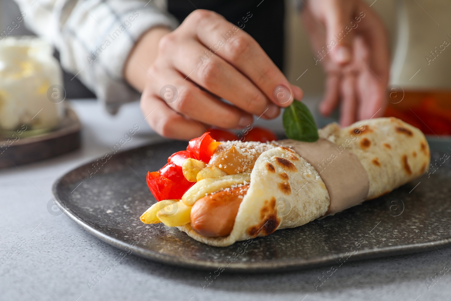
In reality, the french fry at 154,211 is 1.0 cm wide.
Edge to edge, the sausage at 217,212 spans 2.2 cm.
